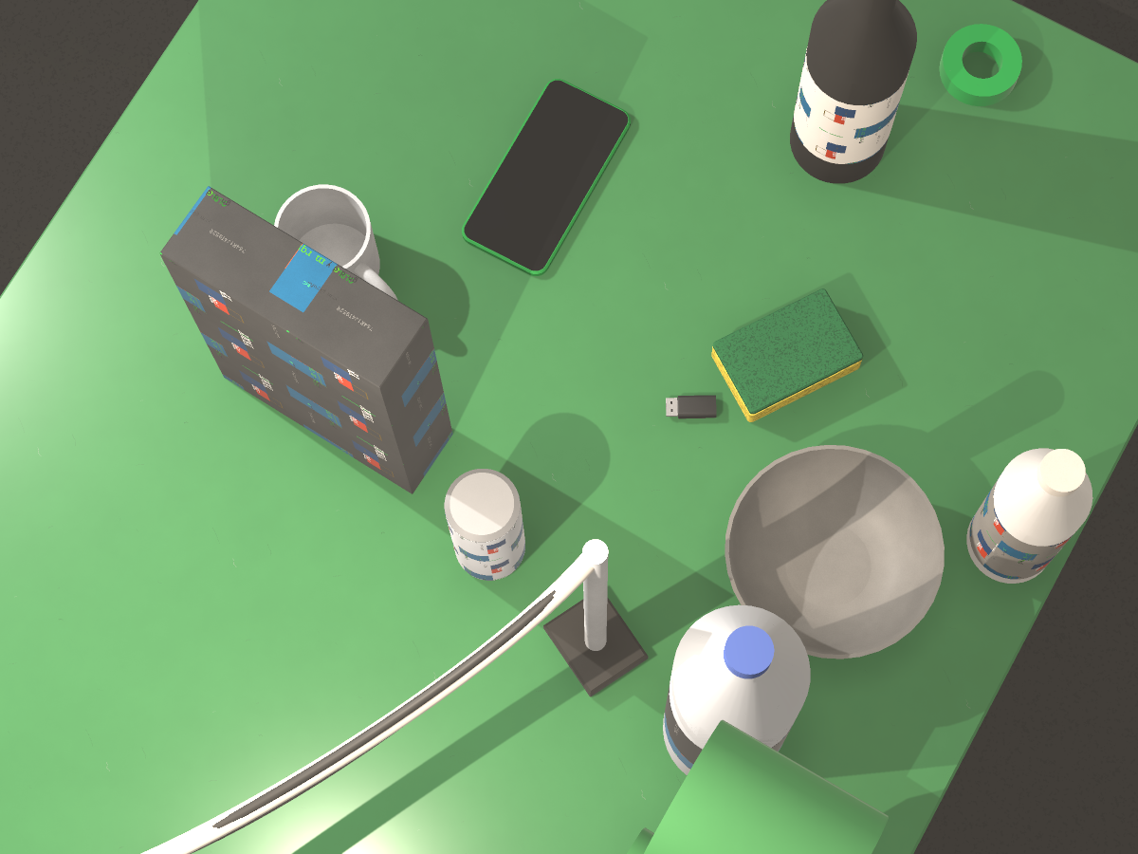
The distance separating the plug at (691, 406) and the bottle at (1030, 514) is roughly 0.3 m.
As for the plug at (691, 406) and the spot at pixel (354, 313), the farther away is the plug at (691, 406).
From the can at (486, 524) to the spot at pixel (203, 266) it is 0.3 m.
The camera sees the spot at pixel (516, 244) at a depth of 1.8 m.
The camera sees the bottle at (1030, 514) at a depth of 1.6 m.
